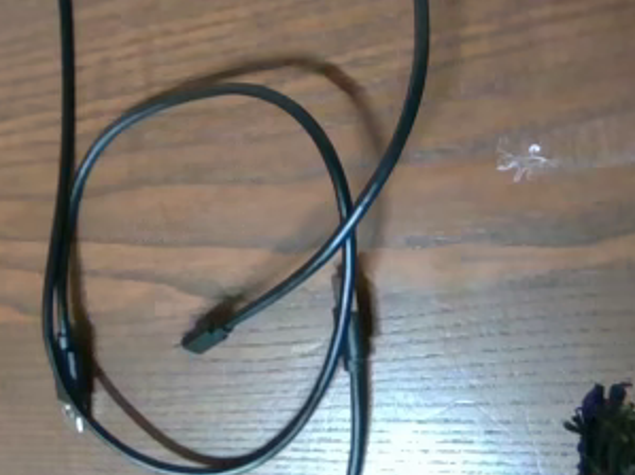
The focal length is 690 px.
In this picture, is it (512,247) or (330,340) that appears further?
(330,340)

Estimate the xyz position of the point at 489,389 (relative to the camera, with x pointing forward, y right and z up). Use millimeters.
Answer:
(244, 59, -52)

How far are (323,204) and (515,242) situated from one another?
0.067m

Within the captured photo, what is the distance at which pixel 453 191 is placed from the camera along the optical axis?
240mm

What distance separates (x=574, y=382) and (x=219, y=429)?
135 mm

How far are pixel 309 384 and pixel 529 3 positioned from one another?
0.504 feet

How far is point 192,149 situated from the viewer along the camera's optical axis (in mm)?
266

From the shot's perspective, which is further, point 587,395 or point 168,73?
point 168,73

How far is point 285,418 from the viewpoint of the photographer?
26.9 centimetres

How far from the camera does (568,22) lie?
223 mm

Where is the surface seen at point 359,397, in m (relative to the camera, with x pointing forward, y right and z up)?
(0.258, 0.015, -0.059)

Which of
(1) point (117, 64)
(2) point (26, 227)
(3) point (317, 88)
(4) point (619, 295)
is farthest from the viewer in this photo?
(2) point (26, 227)

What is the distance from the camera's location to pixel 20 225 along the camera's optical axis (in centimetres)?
29.6

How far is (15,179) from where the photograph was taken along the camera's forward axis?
0.963 ft

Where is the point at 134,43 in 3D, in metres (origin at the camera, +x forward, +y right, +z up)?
(0.268, -0.073, 0.077)

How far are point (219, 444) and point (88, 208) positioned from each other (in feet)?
0.369

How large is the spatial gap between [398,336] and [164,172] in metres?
0.110

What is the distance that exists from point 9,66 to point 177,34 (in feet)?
0.273

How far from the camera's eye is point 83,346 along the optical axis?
0.293 meters

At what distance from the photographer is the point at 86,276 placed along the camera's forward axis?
28.8 centimetres

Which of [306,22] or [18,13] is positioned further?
[18,13]

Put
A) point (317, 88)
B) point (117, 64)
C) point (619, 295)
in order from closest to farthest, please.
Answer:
point (619, 295) < point (317, 88) < point (117, 64)

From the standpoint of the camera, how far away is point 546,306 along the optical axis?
235 millimetres
